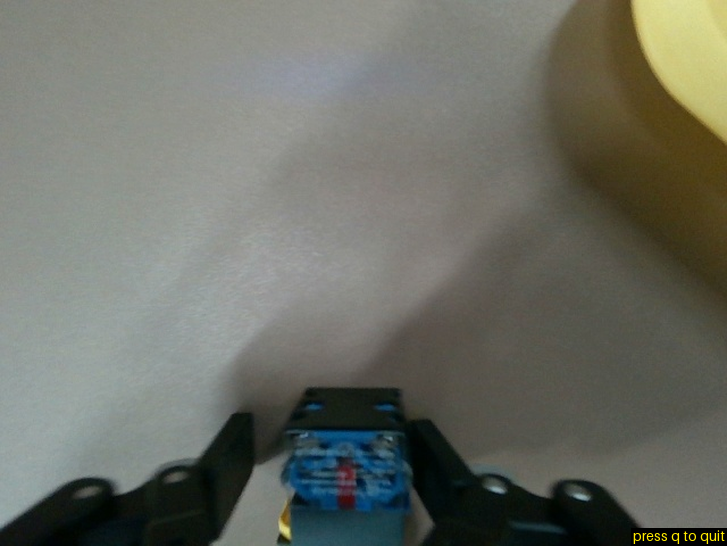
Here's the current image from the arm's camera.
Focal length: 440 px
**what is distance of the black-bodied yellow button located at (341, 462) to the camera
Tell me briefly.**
Somewhere near 119 millimeters.

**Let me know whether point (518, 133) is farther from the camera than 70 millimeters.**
yes

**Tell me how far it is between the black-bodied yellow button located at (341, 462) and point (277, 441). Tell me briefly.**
It's about 41 millimeters.

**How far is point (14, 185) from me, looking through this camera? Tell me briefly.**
It's about 145 millimeters away.

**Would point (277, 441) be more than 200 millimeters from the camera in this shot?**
no

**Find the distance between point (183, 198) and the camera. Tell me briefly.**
I'd say 140 millimeters.

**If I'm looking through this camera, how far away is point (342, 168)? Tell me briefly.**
Estimated at 135 millimeters.

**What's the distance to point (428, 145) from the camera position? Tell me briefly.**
131 millimeters.

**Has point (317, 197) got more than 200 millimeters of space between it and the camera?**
no

